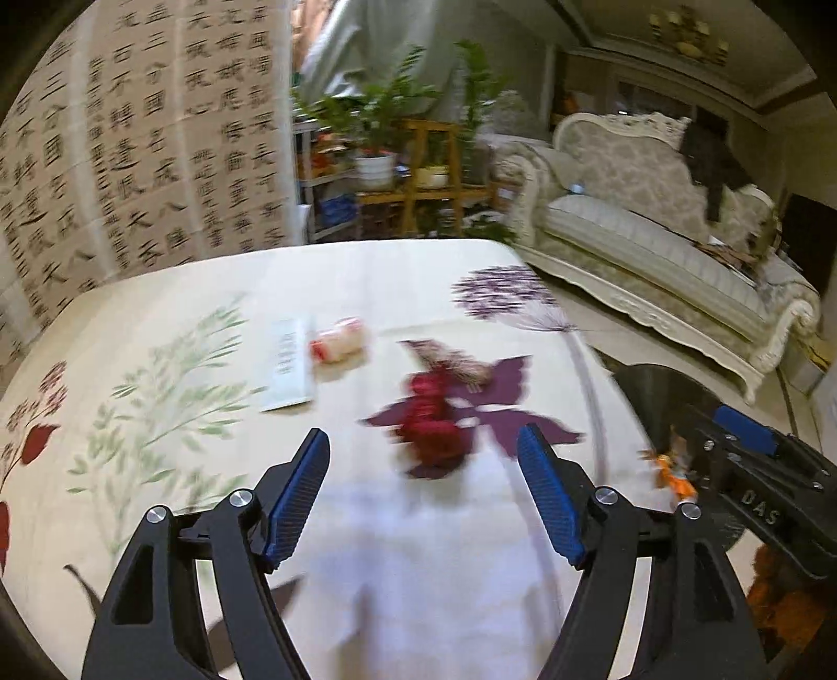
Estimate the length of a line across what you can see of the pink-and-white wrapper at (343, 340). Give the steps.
Physical size: about 4.3 cm
Endpoints: (312, 356), (364, 330)
Size in pixels = sqrt((364 - 312)^2 + (356 - 330)^2) = 58 px
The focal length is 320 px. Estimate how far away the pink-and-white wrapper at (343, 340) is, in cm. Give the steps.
Distance from the camera = focal length * physical size / size in pixels = 320 * 4.3 / 58 = 23.7 cm
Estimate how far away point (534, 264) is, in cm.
156.0
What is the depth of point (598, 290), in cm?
139.0
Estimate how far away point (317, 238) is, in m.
1.284
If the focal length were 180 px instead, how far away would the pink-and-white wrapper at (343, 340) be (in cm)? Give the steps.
Distance from the camera = focal length * physical size / size in pixels = 180 * 4.3 / 58 = 13.3 cm
